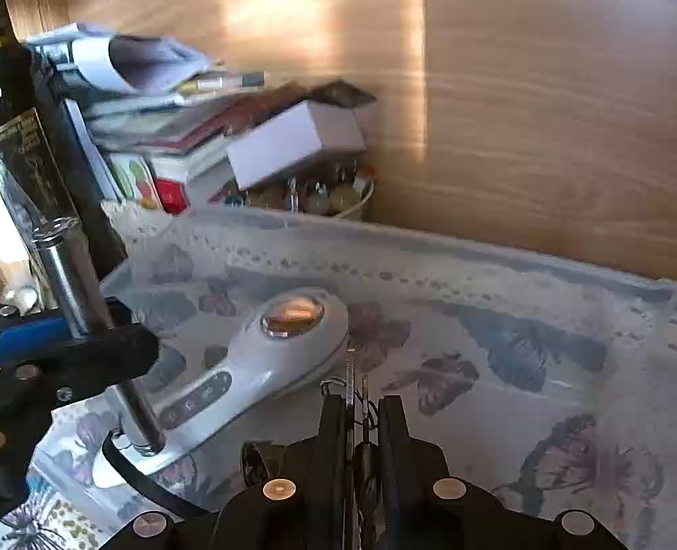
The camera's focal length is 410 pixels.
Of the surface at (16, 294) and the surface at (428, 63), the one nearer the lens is the surface at (428, 63).
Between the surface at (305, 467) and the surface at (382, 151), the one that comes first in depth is the surface at (305, 467).
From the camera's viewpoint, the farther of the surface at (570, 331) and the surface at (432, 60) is the surface at (432, 60).
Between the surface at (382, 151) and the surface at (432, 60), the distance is 3.2 inches.
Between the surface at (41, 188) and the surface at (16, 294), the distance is 7.2 inches.
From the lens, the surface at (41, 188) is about 8.7 inches away.
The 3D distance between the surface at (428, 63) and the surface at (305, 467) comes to 10.0 inches.
